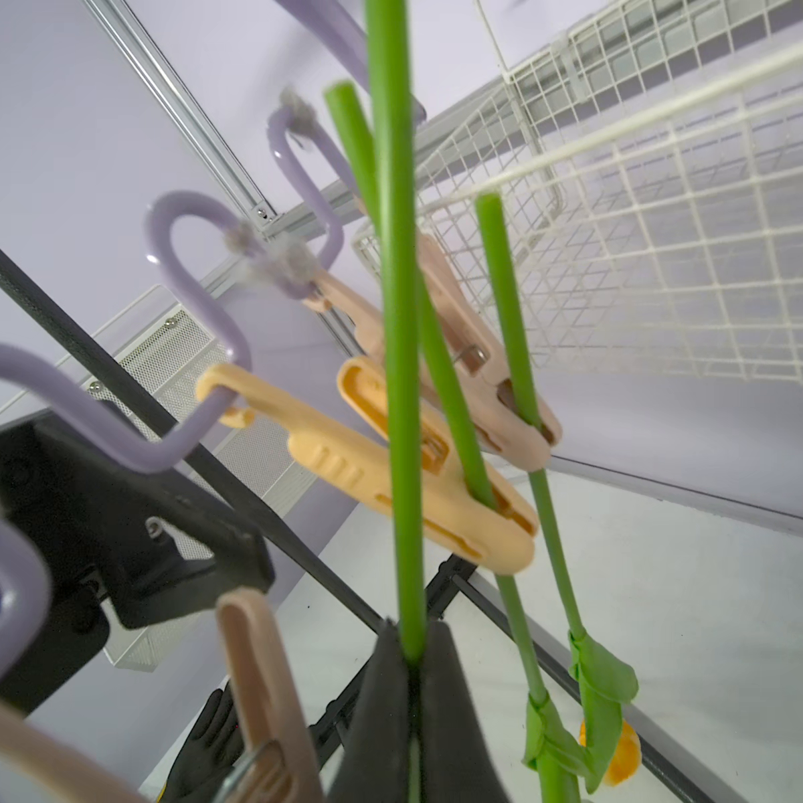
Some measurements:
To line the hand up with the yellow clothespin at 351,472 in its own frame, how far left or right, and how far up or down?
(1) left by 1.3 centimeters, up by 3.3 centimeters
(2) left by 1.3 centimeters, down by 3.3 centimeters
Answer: 1
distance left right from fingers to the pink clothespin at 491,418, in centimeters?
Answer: Right by 1.8 centimeters.
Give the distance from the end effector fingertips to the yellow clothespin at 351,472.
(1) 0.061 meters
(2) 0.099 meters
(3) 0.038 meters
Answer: 3
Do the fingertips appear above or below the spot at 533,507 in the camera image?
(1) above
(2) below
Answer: 2
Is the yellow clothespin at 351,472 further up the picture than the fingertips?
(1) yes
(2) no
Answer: 1
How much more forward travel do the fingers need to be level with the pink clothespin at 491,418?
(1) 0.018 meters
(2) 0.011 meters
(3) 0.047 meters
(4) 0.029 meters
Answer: 4
